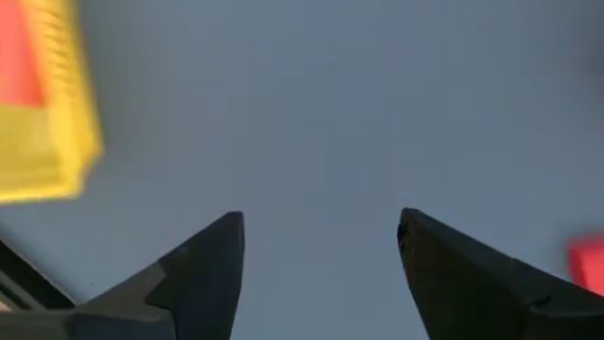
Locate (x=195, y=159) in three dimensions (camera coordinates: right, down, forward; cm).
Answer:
(-7.3, -0.7, 26.2)

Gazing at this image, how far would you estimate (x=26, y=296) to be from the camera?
0.270 meters

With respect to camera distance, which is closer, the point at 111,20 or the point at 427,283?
the point at 427,283

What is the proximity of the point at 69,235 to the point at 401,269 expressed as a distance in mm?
243

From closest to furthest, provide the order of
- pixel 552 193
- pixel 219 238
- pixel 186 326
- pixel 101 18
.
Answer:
pixel 186 326 → pixel 219 238 → pixel 101 18 → pixel 552 193

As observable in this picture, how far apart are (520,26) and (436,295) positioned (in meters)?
0.224

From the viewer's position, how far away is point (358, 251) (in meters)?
0.281

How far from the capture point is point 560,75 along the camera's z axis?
0.823 ft

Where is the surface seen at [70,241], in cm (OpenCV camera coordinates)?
(-17.0, 5.3, 27.5)

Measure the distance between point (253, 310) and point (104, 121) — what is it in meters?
0.174

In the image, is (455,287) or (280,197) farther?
(280,197)

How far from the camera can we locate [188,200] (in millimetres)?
269

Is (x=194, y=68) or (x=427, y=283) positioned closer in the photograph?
(x=427, y=283)

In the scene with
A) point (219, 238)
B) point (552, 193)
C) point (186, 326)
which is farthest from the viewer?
point (552, 193)

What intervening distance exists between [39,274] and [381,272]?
0.254 m

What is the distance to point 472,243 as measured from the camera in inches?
3.18

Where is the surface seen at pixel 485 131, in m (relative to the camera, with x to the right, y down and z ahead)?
(0.122, -0.026, 0.260)

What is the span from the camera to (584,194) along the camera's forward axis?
0.273m

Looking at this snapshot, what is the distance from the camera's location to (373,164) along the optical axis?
265 millimetres

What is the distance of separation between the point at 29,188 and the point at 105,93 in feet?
0.249

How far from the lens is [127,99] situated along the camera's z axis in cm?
25.0

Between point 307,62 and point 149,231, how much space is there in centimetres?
16.3

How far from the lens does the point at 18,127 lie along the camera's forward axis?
24.9 cm
